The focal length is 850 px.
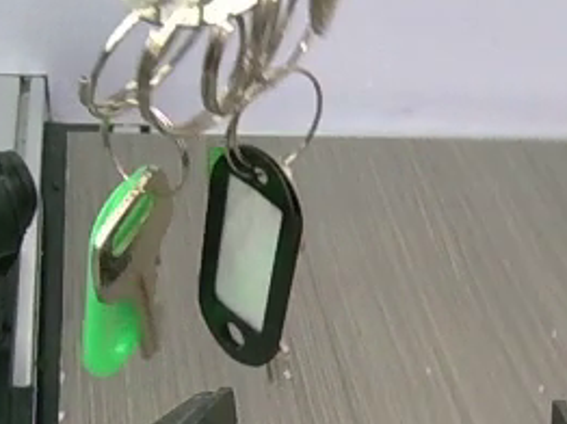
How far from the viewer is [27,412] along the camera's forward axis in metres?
0.46

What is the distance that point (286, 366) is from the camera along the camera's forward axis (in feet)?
1.66

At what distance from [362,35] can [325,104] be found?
0.07m

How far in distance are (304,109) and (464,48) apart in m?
0.15

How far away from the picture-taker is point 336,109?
79.5 centimetres

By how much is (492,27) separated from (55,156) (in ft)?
1.28

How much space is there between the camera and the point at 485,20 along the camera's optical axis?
0.76m

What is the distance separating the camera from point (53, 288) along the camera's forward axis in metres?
0.55

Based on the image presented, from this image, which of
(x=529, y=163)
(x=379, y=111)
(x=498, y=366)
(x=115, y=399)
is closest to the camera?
(x=115, y=399)

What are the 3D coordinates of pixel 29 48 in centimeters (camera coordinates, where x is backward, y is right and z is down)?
(-73.0, -20.0, -12.7)

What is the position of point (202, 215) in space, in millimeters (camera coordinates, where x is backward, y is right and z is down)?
(-618, -56, 4)

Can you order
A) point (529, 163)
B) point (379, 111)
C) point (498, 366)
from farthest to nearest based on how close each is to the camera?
point (379, 111) > point (529, 163) > point (498, 366)

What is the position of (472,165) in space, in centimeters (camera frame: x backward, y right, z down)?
(-71.0, 16.0, -3.9)

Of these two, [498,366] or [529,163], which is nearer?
[498,366]

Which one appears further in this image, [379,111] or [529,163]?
[379,111]

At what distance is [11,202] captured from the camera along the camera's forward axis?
41.2 centimetres

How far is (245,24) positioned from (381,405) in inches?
15.35

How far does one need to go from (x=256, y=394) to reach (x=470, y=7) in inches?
16.86

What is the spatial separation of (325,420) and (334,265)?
140 millimetres

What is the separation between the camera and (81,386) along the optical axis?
484mm

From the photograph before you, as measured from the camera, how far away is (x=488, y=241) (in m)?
0.63

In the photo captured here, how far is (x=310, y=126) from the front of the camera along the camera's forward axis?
79.6cm
